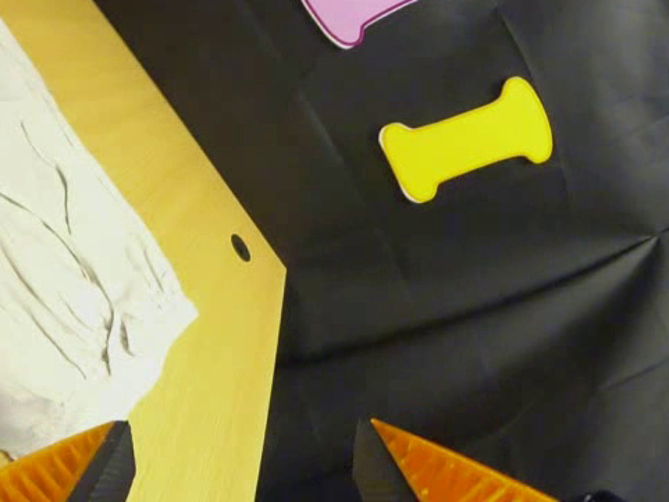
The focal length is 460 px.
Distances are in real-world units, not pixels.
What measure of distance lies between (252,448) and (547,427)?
59.4 cm

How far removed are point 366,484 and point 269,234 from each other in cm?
80.1

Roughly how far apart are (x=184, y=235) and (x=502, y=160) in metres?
0.585

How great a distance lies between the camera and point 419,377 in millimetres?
876

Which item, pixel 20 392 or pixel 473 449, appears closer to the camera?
pixel 20 392

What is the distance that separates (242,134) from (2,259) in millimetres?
577

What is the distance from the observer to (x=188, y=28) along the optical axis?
646 mm

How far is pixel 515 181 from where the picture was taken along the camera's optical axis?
31.66 inches

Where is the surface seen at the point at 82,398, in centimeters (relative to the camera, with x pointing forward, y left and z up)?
(27.3, 17.9, -12.8)

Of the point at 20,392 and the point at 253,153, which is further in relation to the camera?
the point at 253,153

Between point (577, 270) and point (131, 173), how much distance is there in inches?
37.44

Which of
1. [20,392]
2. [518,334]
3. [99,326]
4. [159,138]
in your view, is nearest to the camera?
[20,392]

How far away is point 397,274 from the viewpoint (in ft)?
3.127

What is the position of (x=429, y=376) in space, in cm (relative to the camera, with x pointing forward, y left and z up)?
(87.3, -20.3, -28.8)

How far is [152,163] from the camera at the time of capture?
0.588 meters

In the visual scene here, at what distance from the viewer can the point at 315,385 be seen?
890mm

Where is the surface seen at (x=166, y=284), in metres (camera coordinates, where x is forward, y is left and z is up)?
(0.463, 0.184, -0.043)

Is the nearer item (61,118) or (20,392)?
(20,392)

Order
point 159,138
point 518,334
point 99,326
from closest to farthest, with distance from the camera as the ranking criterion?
point 99,326 < point 159,138 < point 518,334

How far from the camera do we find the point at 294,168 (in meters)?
0.808

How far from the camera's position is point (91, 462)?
10.0 centimetres

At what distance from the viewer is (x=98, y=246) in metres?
0.376

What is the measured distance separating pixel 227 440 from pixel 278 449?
403mm
